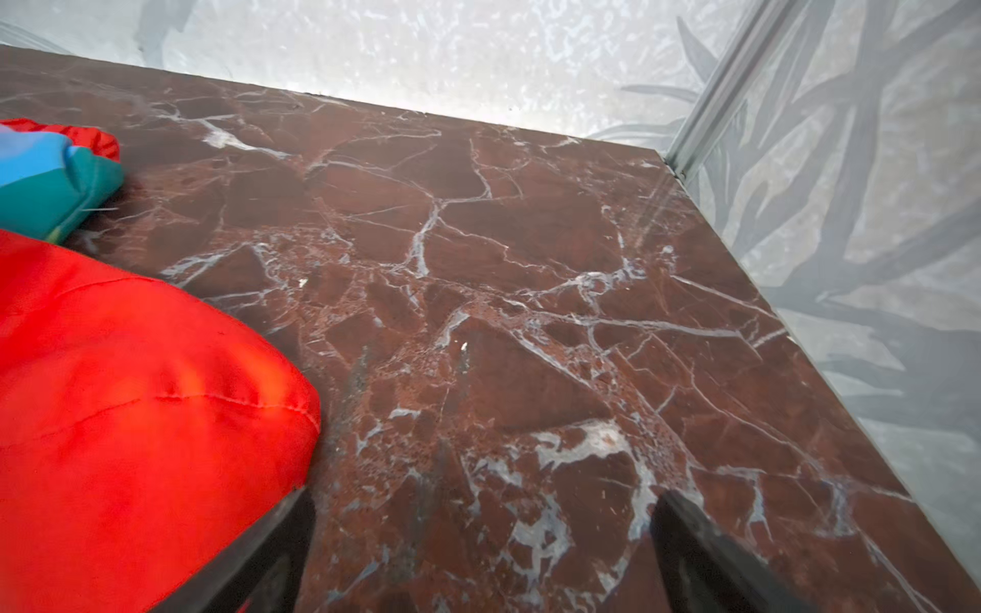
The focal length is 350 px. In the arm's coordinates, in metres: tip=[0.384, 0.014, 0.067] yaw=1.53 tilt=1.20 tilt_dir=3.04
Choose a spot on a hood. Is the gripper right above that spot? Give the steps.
Hood: at (133, 424)
Going straight down, the gripper lands at: (451, 549)
Error right in the picture ~ -0.118 m
Error up in the picture ~ 0.029 m
Picture right, in the arm's axes = (cos(yaw), sin(yaw)) = (cos(1.53), sin(1.53)) = (0.041, 0.999)
Picture up, in the arm's axes = (-sin(yaw), cos(yaw)) = (-0.999, 0.041)
Move = error right * picture right + error up * picture up = -0.118 * (0.041, 0.999) + 0.029 * (-0.999, 0.041) = (-0.034, -0.117) m
Goal = tip + move = (0.384, 0.014) + (-0.034, -0.117) = (0.350, -0.103) m
Length of the move = sqrt((-0.034)**2 + (-0.117)**2) = 0.122 m
Lined up (within 0.02 m)? 0.122 >= 0.02, so no
